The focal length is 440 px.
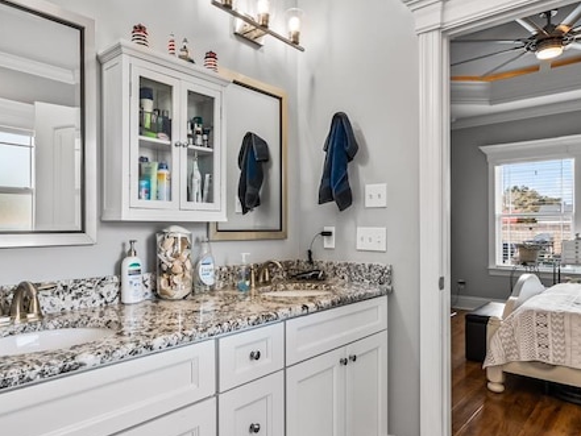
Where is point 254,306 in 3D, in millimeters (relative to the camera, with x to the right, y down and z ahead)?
(-131, 319, 1584)

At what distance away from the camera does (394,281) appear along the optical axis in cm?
216

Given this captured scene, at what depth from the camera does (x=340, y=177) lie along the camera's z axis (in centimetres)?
219

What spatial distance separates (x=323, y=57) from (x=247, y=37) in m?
0.45

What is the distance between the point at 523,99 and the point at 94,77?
513 centimetres

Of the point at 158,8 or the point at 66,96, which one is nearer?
the point at 66,96

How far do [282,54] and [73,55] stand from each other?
1226 millimetres

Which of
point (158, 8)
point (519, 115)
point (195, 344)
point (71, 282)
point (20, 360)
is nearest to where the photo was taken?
point (20, 360)

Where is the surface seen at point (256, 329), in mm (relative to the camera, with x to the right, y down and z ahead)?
(-114, 364, 1428)

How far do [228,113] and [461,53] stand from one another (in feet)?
9.67

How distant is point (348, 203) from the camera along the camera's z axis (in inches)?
87.2

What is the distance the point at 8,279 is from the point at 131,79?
0.79 meters

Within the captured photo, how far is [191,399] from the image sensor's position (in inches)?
47.8

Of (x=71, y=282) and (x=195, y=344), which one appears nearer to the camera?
(x=195, y=344)

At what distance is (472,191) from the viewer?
621 cm

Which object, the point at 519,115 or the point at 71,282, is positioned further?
the point at 519,115

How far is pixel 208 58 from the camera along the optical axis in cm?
196

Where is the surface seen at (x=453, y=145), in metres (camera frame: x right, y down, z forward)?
(2.31, -1.03, 6.39)

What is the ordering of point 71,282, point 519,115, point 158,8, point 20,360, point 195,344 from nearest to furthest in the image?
point 20,360, point 195,344, point 71,282, point 158,8, point 519,115

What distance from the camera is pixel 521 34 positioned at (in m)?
3.88

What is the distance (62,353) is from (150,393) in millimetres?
252

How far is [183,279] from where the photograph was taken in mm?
1763

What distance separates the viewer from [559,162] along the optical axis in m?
5.63
